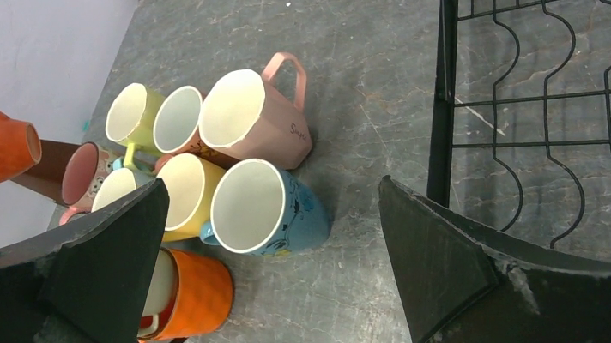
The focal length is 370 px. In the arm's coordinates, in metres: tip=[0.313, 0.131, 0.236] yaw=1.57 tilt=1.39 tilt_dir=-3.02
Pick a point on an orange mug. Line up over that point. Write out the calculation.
Orange mug: at (6, 139)
Going straight down, the gripper lands at: (423, 261)
Offset right in the picture ≈ -0.259 m
Offset up in the picture ≈ 0.091 m
Picture right, in the arm's axes = (cos(yaw), sin(yaw)) = (cos(1.57), sin(1.57)) = (0.001, 1.000)
Picture up, in the arm's axes = (-sin(yaw), cos(yaw)) = (-1.000, 0.001)
Move = offset right · picture right + offset up · picture up = -0.259 · (0.001, 1.000) + 0.091 · (-1.000, 0.001) = (-0.091, -0.259) m
Goal = tip + move = (0.313, 0.131) + (-0.091, -0.259) = (0.222, -0.128) m
Length of the move = √((-0.091)² + (-0.259)²) = 0.275 m
Lined up before moving (within 0.02 m)? 0.275 ≥ 0.02, so no
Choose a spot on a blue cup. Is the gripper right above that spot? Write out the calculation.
Blue cup: at (249, 216)
Going straight down, the gripper lands at: (423, 261)
Offset right in the picture ≈ -0.131 m
Offset up in the picture ≈ 0.043 m
Picture right, in the arm's axes = (cos(yaw), sin(yaw)) = (cos(1.57), sin(1.57)) = (0.001, 1.000)
Picture up, in the arm's axes = (-sin(yaw), cos(yaw)) = (-1.000, 0.001)
Move = offset right · picture right + offset up · picture up = -0.131 · (0.001, 1.000) + 0.043 · (-1.000, 0.001) = (-0.043, -0.131) m
Goal = tip + move = (0.313, 0.131) + (-0.043, -0.131) = (0.270, 0.000) m
Length of the move = √((-0.043)² + (-0.131)²) = 0.138 m
Lined up (within 0.02 m)? 0.138 ≥ 0.02, so no
